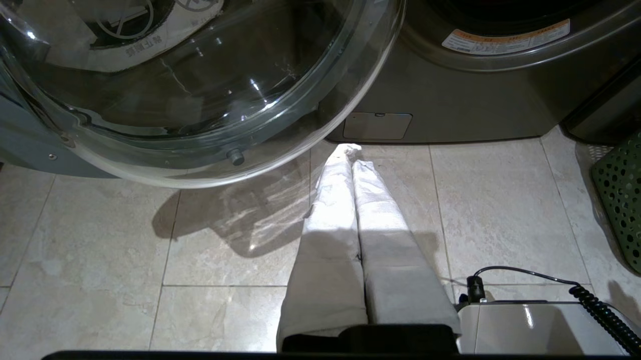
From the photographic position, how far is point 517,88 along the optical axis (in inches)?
28.03

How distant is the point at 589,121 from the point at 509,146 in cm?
20.2

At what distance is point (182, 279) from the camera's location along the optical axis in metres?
0.733

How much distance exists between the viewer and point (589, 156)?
2.981ft

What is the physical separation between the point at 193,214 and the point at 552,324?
0.751 meters

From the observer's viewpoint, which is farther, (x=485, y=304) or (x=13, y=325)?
(x=13, y=325)

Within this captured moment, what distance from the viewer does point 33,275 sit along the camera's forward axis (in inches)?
28.67

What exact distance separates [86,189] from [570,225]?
4.086 ft

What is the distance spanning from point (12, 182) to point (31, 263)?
0.245 meters

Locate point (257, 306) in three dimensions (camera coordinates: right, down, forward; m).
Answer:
(-0.141, 0.271, 0.714)

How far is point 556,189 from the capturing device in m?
0.861

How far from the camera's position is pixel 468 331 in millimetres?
473

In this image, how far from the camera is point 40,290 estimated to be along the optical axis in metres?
0.714

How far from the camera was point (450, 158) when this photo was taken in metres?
0.895

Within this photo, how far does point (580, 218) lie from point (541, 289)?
9.22 inches

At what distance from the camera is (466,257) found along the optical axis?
2.543 ft

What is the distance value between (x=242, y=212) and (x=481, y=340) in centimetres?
57.1

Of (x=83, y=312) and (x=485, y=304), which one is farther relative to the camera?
(x=83, y=312)

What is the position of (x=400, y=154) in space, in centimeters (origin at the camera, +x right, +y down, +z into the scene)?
(21.9, -8.2, 89.4)

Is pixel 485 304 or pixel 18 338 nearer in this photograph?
pixel 485 304

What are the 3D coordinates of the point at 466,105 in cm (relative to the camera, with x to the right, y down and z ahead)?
(34.1, -18.5, 75.3)
